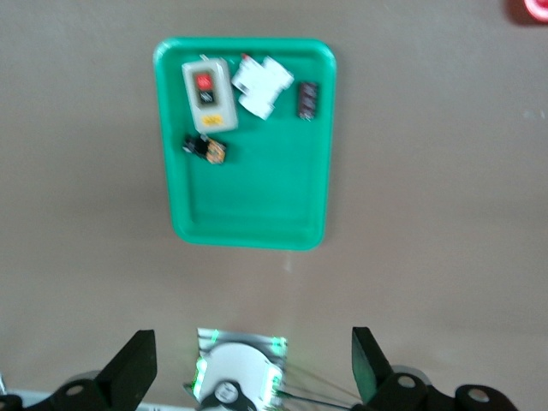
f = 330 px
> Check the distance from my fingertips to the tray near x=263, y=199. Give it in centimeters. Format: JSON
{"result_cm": 41.9}
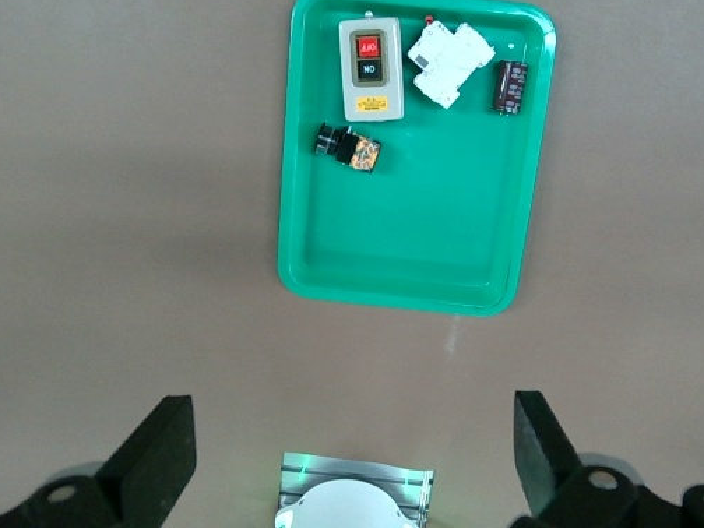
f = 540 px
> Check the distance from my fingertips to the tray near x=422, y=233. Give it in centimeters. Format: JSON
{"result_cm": 44.5}
